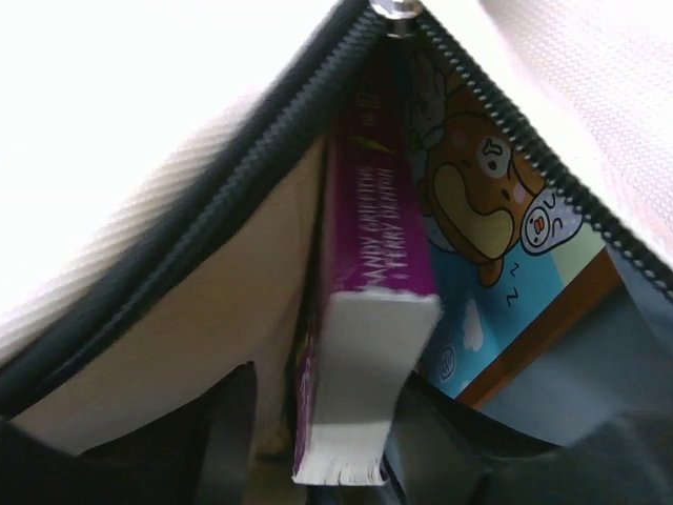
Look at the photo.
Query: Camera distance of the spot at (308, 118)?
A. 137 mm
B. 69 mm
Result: B
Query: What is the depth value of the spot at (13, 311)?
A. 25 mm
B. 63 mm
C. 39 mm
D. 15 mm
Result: B
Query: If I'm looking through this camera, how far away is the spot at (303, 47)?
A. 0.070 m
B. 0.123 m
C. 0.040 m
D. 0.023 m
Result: A
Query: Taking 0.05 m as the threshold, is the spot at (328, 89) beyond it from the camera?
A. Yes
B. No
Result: A
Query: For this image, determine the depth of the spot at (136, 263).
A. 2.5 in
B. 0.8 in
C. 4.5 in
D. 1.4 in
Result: A
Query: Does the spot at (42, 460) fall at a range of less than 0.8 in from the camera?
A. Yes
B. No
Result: B
